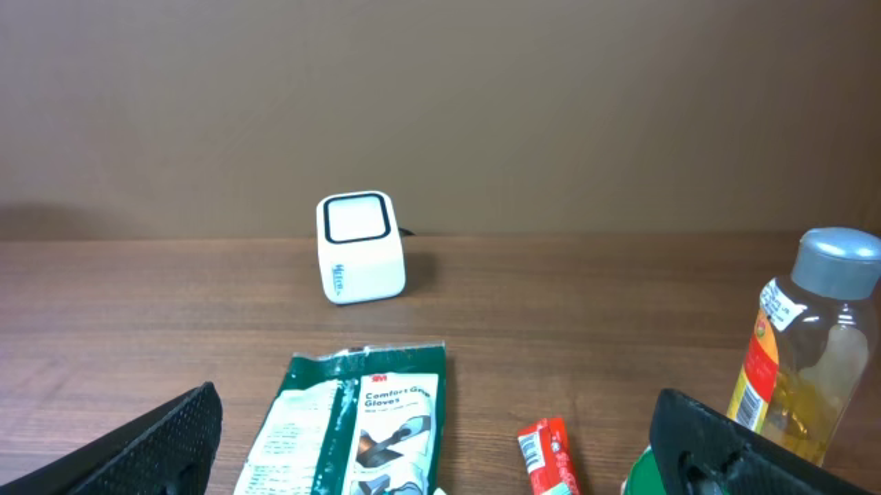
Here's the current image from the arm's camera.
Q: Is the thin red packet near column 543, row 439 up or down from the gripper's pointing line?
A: Down
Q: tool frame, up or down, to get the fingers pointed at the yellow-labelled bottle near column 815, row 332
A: Down
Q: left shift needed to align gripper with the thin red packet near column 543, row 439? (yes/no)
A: No
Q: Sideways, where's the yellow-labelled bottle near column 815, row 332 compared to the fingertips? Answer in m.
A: Right 0.18 m
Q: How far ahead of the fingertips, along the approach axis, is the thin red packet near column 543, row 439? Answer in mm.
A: 138 mm
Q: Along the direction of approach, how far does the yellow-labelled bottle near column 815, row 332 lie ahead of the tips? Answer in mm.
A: 108 mm
